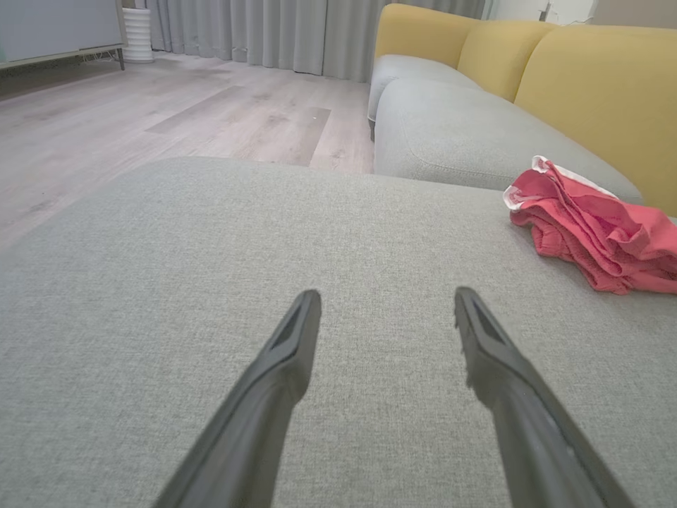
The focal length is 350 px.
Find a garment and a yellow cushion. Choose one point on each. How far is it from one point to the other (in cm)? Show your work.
Garment: pixel (615, 237), depth: about 28.3 cm
Yellow cushion: pixel (500, 43), depth: about 181.8 cm
Gap across the image: about 126.1 cm
Depth gap = 181.8 - 28.3 = 153.5 cm
Straight-line distance = sqrt(gap across the image^2 + depth gap^2) = sqrt(126.1^2 + 153.5^2) = 198.7 cm
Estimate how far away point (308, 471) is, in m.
0.164
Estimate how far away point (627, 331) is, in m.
0.265
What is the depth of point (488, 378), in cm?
7.9
